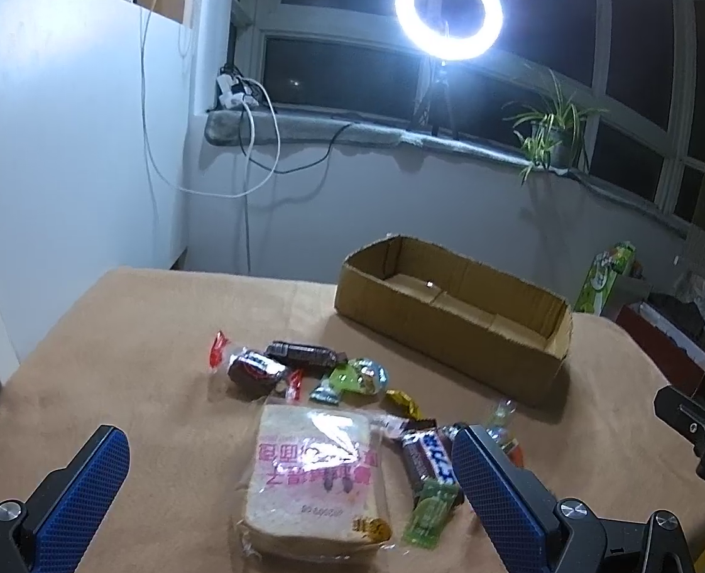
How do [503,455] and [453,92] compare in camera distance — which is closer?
[503,455]

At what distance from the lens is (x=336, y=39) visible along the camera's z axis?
132.5 cm

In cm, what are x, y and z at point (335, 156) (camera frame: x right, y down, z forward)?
(-3.2, -28.5, 81.8)

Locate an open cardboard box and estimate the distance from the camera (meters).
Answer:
[456, 315], 0.356 meters

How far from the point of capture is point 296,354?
0.335 metres

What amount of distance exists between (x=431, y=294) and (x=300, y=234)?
17.78 inches

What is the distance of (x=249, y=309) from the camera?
16.53 inches

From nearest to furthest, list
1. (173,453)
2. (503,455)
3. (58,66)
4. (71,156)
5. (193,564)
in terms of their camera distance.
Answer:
(503,455) → (193,564) → (173,453) → (58,66) → (71,156)

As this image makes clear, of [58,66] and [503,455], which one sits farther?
[58,66]

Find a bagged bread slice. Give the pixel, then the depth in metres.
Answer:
(316, 479), 0.201 metres

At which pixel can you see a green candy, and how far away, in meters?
(431,516), 0.215 meters

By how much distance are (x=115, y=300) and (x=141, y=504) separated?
0.909 feet

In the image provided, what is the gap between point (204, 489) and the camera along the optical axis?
213 millimetres

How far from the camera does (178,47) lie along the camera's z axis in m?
0.584

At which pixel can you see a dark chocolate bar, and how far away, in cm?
(427, 453), 25.5 cm

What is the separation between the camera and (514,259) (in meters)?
0.963

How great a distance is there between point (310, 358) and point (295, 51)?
57.19 inches

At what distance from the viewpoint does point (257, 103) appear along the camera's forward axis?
31.73 inches

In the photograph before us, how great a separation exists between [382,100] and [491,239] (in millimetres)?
882

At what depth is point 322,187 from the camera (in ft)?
2.773

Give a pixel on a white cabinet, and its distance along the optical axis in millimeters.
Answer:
[66, 149], 320 millimeters

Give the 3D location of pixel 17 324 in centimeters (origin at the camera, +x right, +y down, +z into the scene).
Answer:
(-31.4, 3.0, 26.3)
